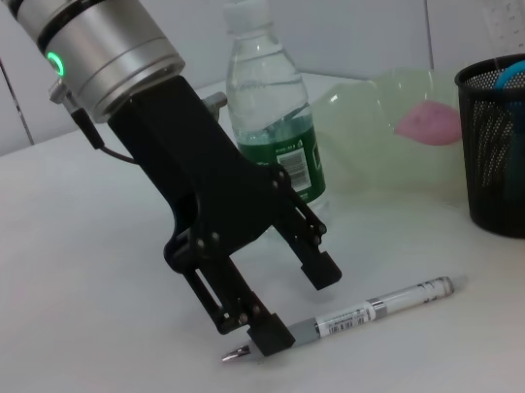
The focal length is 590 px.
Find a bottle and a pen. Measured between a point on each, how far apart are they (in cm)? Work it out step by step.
Bottle: at (267, 92), depth ≈ 40.6 cm
Pen: at (310, 330), depth ≈ 32.9 cm
Offset across the image ≈ 14.5 cm
Depth offset = 40.6 − 32.9 = 7.7 cm
Straight-line distance = √(offset across the image² + depth offset²) = √(14.5² + 7.7²) = 16.4 cm
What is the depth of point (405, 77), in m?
0.61
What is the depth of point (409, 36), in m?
0.75
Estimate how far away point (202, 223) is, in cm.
27.6
